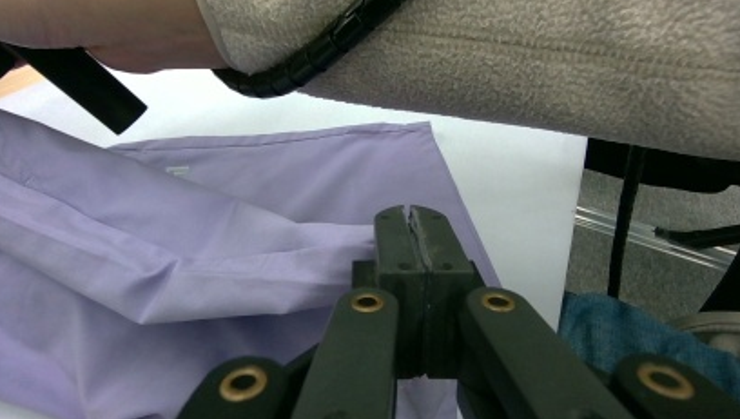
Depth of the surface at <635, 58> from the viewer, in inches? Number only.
4.6

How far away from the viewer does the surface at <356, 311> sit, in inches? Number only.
2.7

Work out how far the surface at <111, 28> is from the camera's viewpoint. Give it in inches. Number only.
5.9

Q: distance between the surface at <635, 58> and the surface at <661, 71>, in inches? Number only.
0.3

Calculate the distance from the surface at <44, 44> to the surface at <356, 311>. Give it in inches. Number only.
7.3

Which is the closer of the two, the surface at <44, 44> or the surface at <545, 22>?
surface at <545, 22>

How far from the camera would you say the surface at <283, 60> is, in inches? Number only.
5.8

